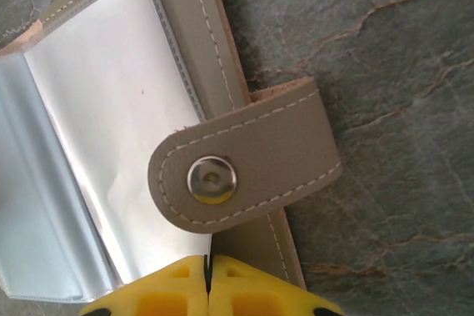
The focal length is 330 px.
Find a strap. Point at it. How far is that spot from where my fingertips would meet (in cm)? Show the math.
Where the fingertips would meet: at (212, 271), depth ≈ 9.3 cm
Strap: at (306, 163), depth ≈ 7.5 cm
Ahead = object depth − fingertip depth = 7.5 − 9.3 = -1.8 cm
Right of the fingertips ≈ 2.2 cm
Down from the fingertips ≈ -3.2 cm
Distance = √(ahead² + right² + down²) = √((-1.8)² + 2.2² + (-3.2)²) = 4.3 cm
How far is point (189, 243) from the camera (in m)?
0.099
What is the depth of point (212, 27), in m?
0.081
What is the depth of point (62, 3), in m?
0.101
